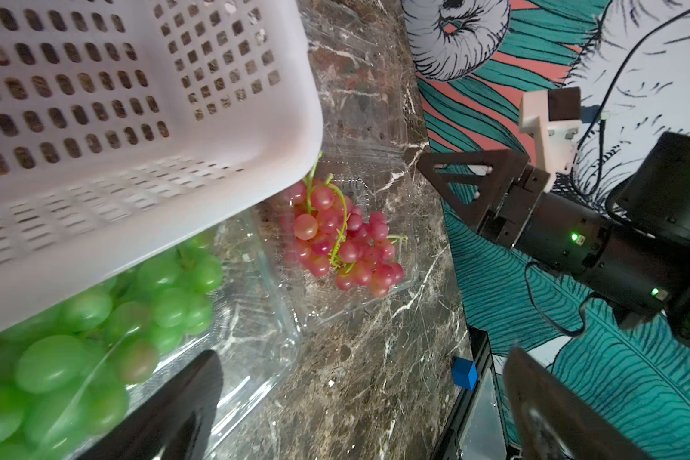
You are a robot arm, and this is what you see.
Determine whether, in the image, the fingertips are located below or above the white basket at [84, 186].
below
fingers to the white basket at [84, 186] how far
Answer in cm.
roughly 16.6cm
